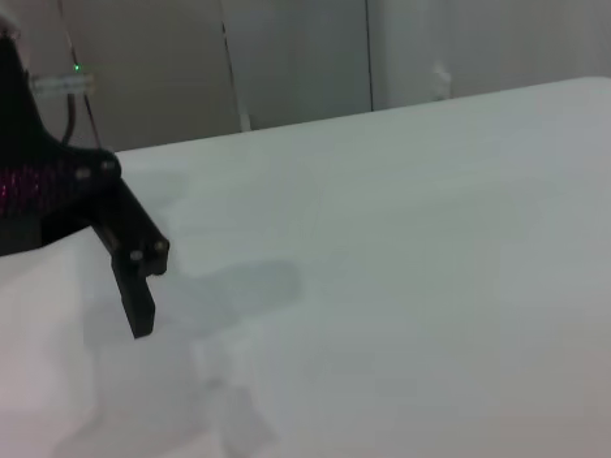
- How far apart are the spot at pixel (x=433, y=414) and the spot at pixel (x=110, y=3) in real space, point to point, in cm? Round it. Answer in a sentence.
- The spot at pixel (x=433, y=414) and the spot at pixel (x=110, y=3) sit about 146cm from each other.
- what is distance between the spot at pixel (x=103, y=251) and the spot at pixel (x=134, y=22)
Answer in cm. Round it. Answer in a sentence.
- The spot at pixel (x=103, y=251) and the spot at pixel (x=134, y=22) are 126cm apart.
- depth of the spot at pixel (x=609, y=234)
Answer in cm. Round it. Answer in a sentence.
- The distance from the camera to the spot at pixel (x=609, y=234) is 53cm.
